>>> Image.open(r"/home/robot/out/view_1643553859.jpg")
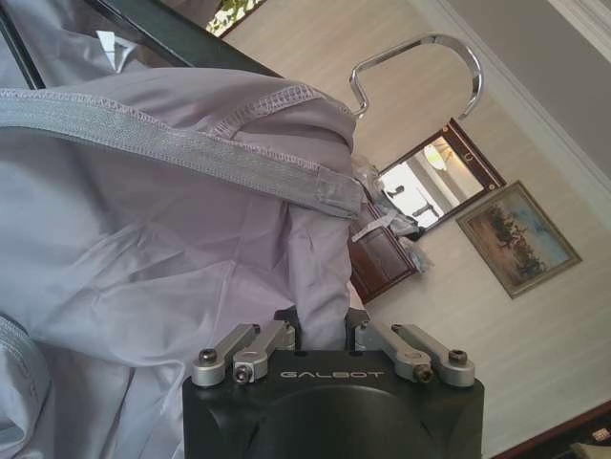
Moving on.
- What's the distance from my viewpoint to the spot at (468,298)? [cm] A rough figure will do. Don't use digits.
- Three hundred twenty-two centimetres
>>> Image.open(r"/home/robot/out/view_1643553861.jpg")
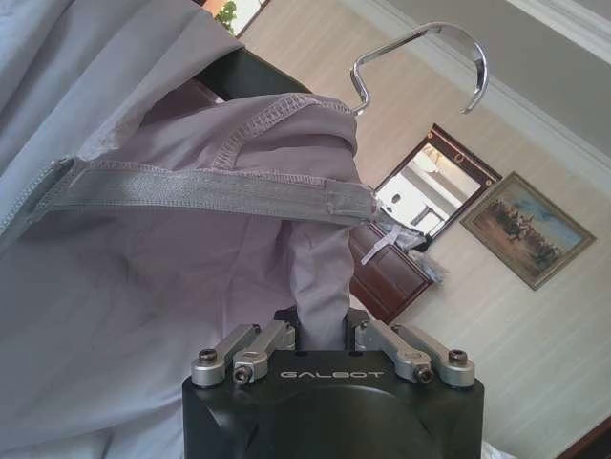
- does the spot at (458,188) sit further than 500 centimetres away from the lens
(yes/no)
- No
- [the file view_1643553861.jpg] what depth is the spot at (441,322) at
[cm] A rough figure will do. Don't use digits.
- Three hundred twenty-five centimetres
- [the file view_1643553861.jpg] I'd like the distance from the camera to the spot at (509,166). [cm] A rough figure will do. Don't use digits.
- Three hundred nineteen centimetres
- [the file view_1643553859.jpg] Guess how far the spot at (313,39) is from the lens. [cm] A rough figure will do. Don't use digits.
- Three hundred ninety-one centimetres
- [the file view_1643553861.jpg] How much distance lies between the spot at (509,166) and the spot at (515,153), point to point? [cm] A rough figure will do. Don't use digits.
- Twelve centimetres
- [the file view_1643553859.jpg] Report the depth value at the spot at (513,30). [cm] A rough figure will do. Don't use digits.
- Two hundred eighty-six centimetres
